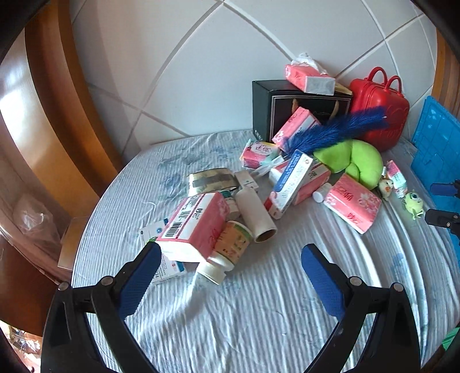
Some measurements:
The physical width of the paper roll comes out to 4.6 cm.
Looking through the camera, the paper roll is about 30.5 cm away.
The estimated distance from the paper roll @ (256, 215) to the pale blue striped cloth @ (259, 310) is 16.3 cm.
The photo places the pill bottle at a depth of 25.8 cm.
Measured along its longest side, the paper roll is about 10.6 cm.
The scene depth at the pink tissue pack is 25.0 cm.
